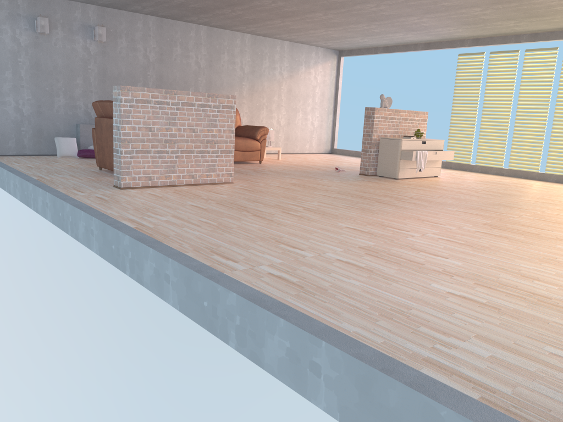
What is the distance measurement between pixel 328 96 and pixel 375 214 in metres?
7.80

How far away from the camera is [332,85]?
38.7 feet

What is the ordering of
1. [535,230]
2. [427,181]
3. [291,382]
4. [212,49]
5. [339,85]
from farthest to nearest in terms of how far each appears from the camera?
1. [339,85]
2. [212,49]
3. [427,181]
4. [535,230]
5. [291,382]

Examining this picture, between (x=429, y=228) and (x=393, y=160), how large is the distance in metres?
3.51

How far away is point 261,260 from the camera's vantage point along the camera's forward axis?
2.87m

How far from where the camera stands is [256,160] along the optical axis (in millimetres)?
8551

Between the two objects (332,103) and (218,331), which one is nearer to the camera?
(218,331)

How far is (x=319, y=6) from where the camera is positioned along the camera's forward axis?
7237 millimetres

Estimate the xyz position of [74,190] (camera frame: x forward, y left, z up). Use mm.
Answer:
(4886, 2074, 207)

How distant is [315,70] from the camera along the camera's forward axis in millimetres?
11364

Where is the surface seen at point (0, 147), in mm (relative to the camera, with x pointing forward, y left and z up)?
(7525, 4340, 980)

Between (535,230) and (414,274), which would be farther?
(535,230)

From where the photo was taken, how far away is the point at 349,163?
31.9 ft

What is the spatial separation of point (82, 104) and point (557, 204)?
285 inches

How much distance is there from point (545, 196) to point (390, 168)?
214 centimetres

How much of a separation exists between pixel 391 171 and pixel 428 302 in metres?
5.27

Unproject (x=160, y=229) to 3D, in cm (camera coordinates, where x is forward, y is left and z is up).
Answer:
(347, 86, -14)

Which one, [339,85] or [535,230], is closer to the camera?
[535,230]

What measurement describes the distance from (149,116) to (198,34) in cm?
479

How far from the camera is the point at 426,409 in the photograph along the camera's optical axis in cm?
128

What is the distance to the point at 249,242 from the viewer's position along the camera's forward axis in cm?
326

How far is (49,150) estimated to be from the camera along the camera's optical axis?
26.2 ft

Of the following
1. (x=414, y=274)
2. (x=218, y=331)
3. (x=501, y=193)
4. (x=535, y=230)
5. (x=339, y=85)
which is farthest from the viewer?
(x=339, y=85)
